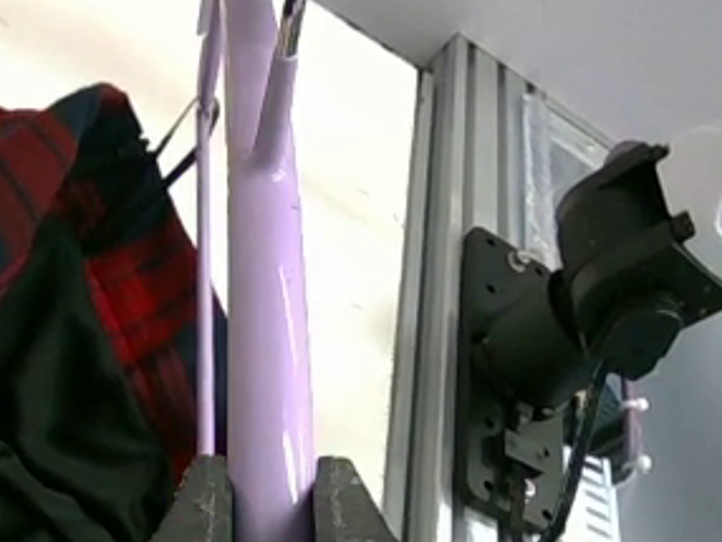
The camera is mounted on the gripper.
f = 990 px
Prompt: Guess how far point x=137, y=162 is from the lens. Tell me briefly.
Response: Point x=137, y=162 sits about 34.3 cm away.

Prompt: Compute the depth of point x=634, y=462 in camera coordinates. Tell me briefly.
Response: Roughly 60.9 cm from the viewpoint.

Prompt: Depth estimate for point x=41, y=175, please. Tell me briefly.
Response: Roughly 28.2 cm.

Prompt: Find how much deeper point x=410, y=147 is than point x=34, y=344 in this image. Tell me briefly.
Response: About 35.4 cm.

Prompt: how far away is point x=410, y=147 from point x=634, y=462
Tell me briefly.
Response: About 25.1 cm, straight-line.

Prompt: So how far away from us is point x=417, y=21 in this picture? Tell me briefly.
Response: The camera is 78.8 cm from point x=417, y=21.

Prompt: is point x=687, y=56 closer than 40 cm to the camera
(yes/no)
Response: No

